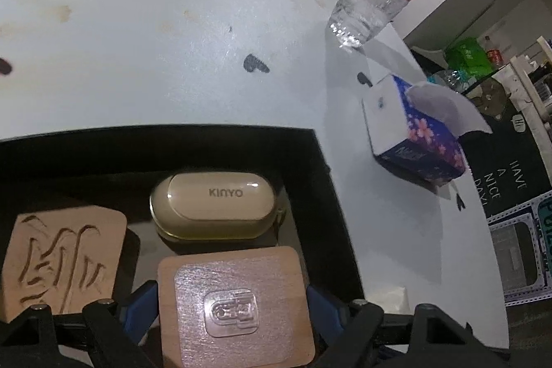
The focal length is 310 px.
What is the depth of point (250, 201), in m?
0.168
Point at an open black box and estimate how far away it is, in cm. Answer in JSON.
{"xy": [333, 203], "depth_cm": 15.7}
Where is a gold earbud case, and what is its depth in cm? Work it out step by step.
Location: (212, 210)
Endpoints: (150, 206), (276, 206)
Apparent span = 276 − 150 = 126 px
True span ≈ 7.0 cm
Depth = focal length × true span / apparent span = 310 × 7.0 / 126 = 17.2 cm
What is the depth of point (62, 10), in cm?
20.7
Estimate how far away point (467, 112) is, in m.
0.237
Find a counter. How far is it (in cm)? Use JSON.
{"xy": [152, 59], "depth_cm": 22.4}
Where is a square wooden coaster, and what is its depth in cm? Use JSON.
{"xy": [234, 310], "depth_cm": 12.9}
